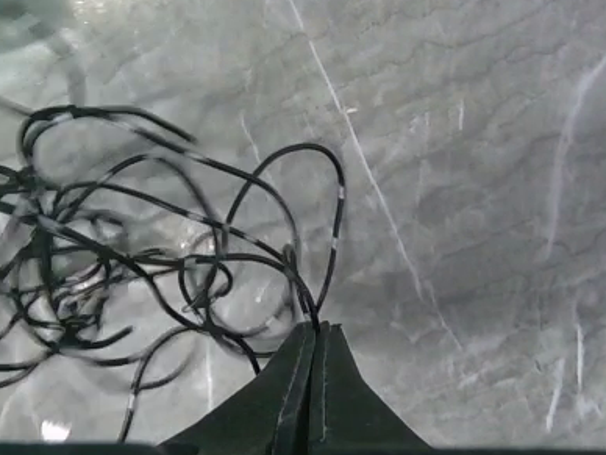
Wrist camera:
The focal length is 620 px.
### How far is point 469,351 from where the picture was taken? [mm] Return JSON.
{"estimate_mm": 166}

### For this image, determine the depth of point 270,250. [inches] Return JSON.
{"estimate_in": 6.3}

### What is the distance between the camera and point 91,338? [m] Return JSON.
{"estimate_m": 0.173}

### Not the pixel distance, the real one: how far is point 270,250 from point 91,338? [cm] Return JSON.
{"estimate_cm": 5.7}

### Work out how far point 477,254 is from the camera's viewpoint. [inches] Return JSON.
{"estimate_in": 6.2}

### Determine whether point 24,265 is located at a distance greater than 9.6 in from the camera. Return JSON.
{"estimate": false}

